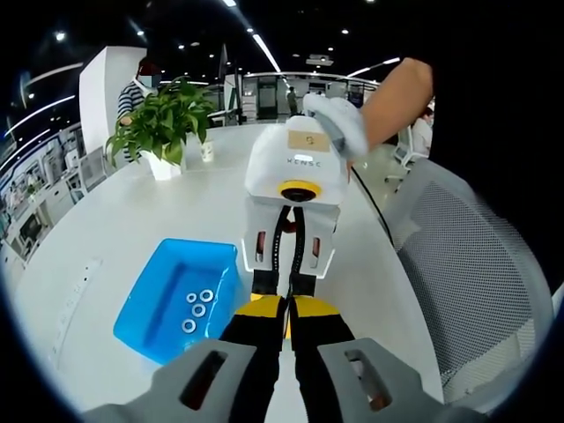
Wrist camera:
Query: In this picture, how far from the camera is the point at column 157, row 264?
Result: ~0.207 m
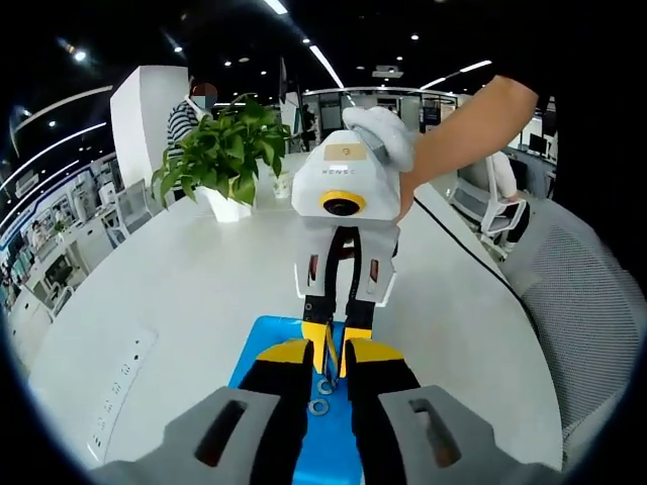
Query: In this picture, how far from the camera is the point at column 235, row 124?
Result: ~0.449 m
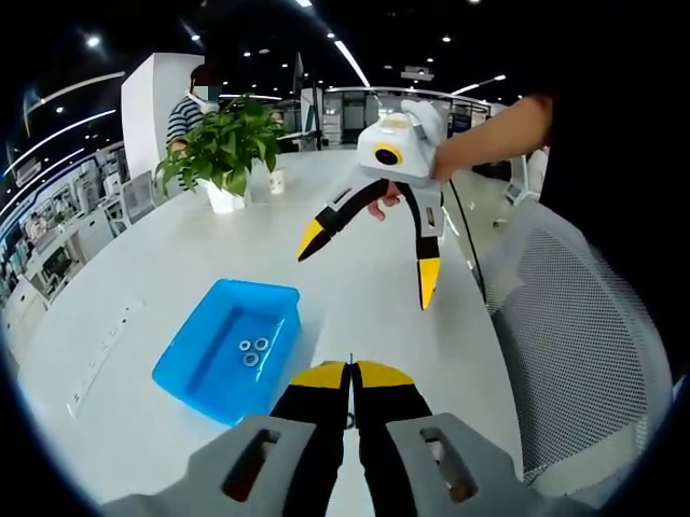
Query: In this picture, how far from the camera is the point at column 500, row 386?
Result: ~0.182 m
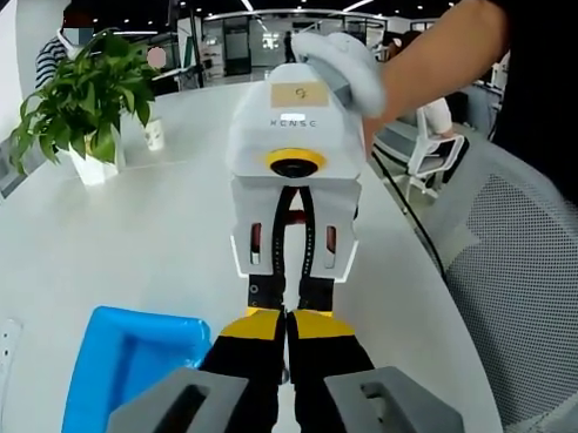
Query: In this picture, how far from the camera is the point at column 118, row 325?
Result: ~0.183 m
